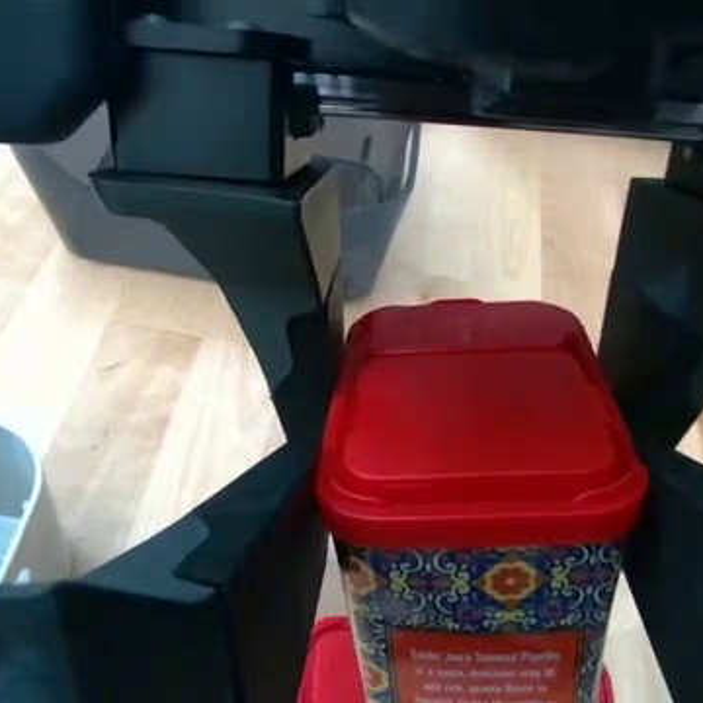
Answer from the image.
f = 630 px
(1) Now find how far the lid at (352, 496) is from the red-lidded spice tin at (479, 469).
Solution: around 0.7 inches
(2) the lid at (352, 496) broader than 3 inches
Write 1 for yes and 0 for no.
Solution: 0
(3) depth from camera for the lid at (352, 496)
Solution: around 3.3 inches
